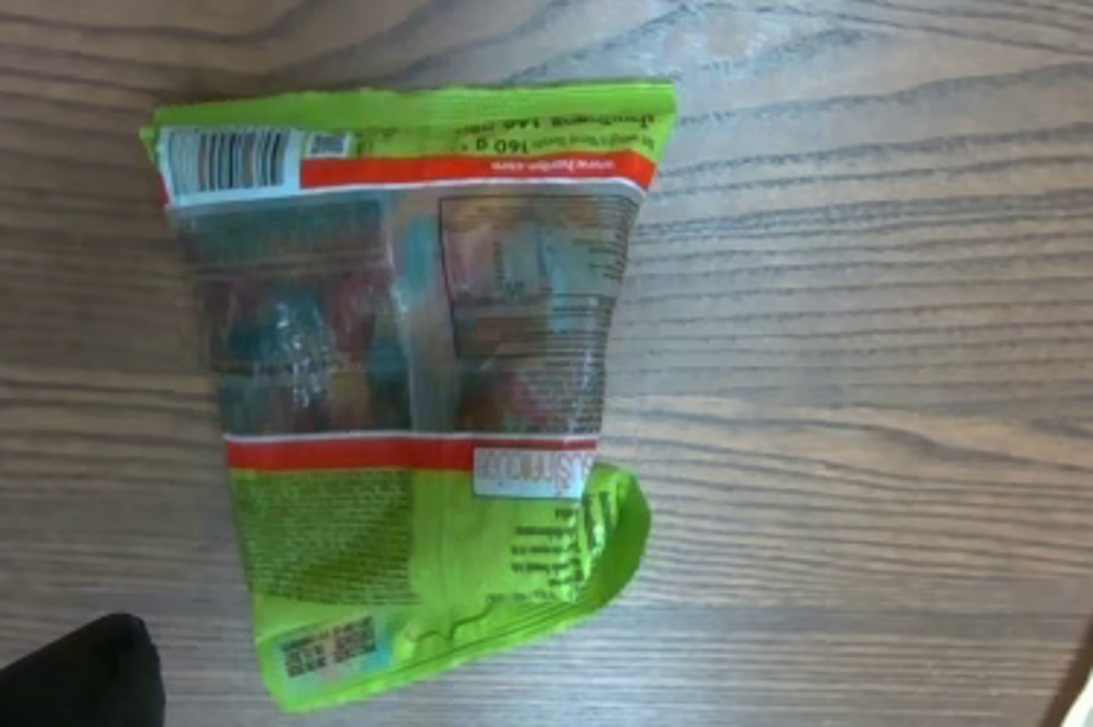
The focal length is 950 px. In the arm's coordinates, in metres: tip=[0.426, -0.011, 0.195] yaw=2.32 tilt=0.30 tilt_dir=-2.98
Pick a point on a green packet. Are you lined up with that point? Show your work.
Green packet: pixel (402, 222)
Spot straight below the gripper: (539, 349)
Error right in the picture: about -0.034 m
Error up in the picture: about 0.031 m
Picture right, in the arm's axes = (cos(yaw), sin(yaw)) = (cos(2.32), sin(2.32)) = (-0.681, 0.732)
Picture up, in the arm's axes = (-sin(yaw), cos(yaw)) = (-0.732, -0.681)
Move = error right * picture right + error up * picture up = -0.034 * (-0.681, 0.732) + 0.031 * (-0.732, -0.681) = (0.000, -0.046) m
New position = tip + move = (0.426, -0.011) + (0.000, -0.046) = (0.426, -0.057) m
Distance to move = sqrt(0.000^2 + (-0.046)^2) = 0.046 m
Lined up (within 0.02 m)? 0.046 >= 0.02, so no
